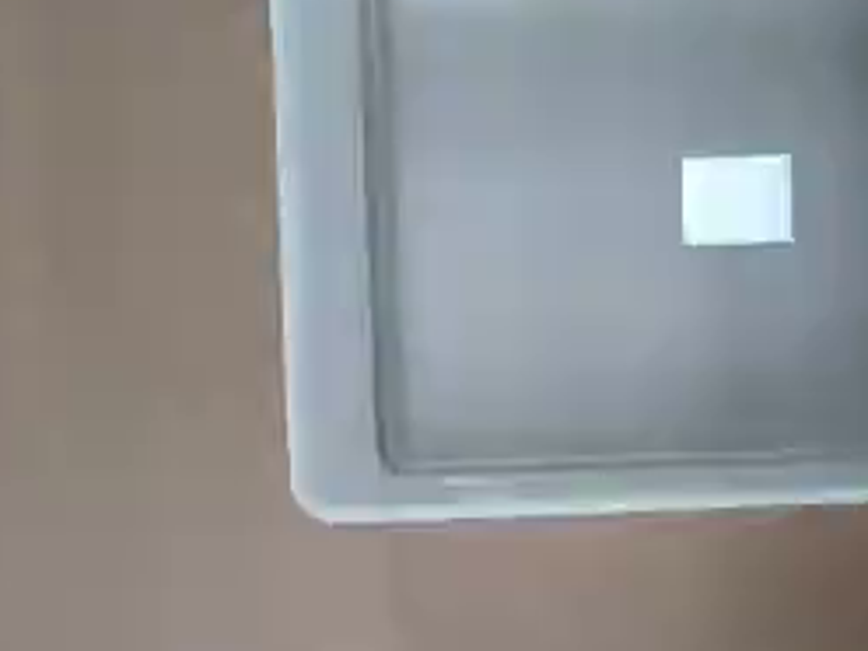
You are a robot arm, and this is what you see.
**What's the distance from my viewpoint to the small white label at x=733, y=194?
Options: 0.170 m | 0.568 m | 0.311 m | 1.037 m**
0.568 m

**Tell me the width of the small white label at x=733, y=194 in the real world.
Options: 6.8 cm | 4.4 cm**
4.4 cm

